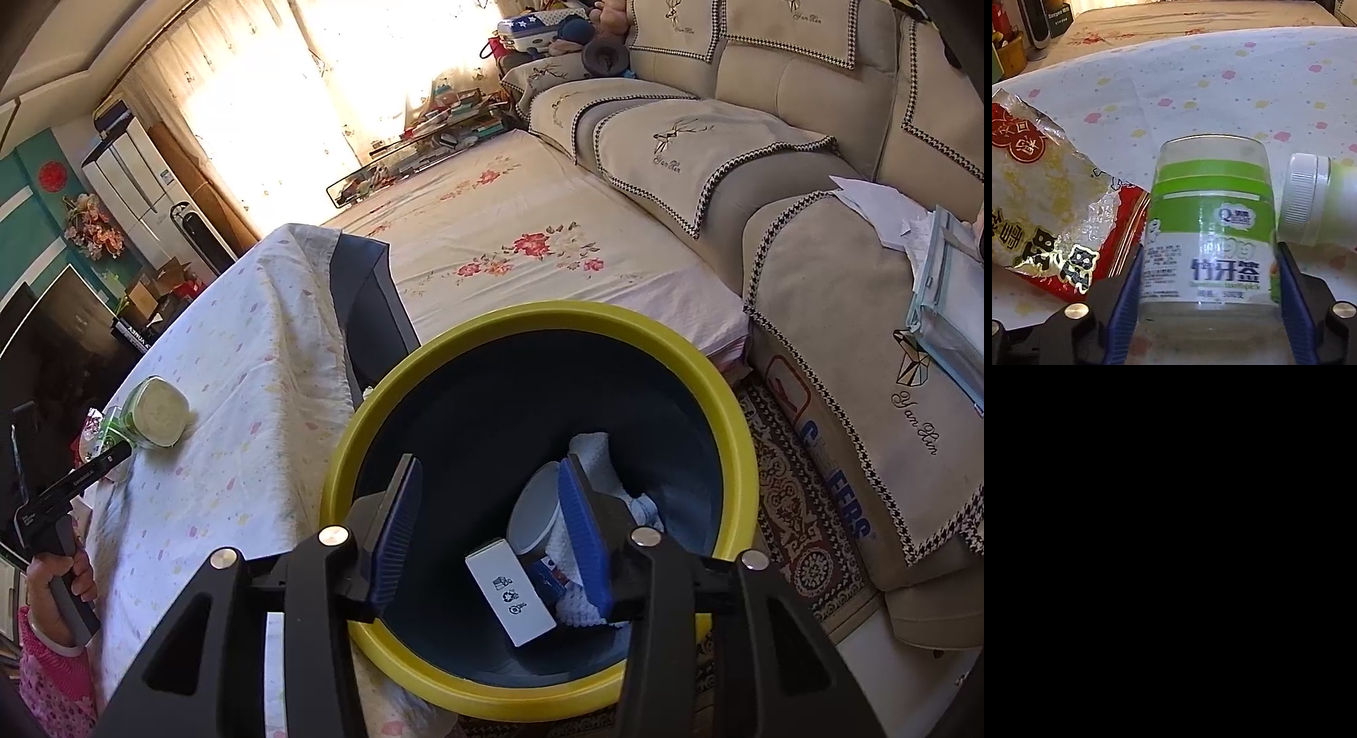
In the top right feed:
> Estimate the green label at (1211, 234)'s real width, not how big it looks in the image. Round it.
~4 centimetres
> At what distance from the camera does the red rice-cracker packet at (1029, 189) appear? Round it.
~12 centimetres
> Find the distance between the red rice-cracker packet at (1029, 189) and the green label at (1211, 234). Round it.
~9 centimetres
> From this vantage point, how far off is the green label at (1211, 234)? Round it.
~9 centimetres
